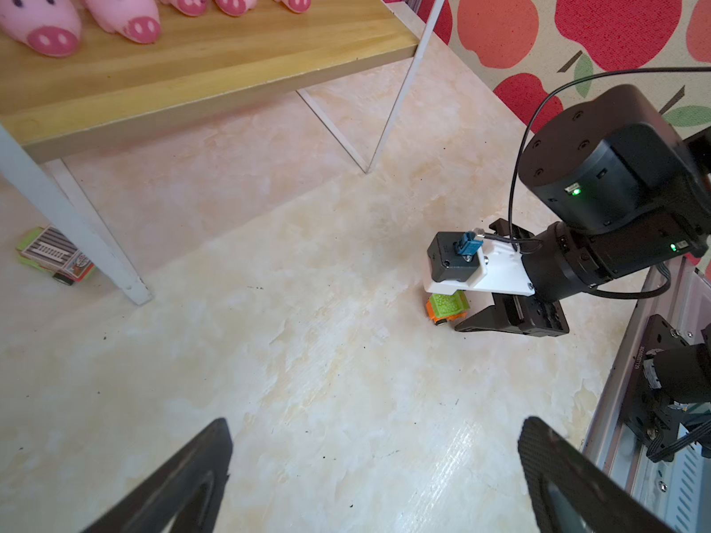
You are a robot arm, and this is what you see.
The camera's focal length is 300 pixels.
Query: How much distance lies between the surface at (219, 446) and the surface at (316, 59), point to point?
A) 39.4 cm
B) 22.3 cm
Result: B
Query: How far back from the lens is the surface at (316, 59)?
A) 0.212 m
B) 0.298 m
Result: A
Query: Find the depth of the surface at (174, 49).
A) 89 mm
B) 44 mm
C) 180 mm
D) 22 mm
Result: C
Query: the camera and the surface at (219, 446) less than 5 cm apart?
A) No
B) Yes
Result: A
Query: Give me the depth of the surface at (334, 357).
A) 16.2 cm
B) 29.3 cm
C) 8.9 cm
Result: B
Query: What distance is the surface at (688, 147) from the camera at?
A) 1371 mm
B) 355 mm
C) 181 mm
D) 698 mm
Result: C
